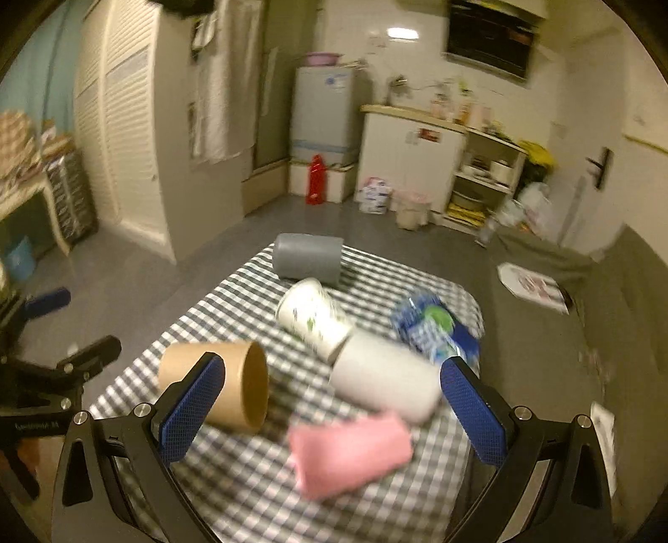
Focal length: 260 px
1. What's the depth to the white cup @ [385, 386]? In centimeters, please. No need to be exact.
around 21 centimeters
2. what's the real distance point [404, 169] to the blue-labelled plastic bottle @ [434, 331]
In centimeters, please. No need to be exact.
around 175 centimeters
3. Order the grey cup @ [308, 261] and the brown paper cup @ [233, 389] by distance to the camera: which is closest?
the brown paper cup
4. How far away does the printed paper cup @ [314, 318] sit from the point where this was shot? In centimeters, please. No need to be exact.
around 27 centimeters
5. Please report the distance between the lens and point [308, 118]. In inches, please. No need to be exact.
around 67 inches
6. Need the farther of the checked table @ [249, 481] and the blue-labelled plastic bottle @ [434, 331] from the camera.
the blue-labelled plastic bottle
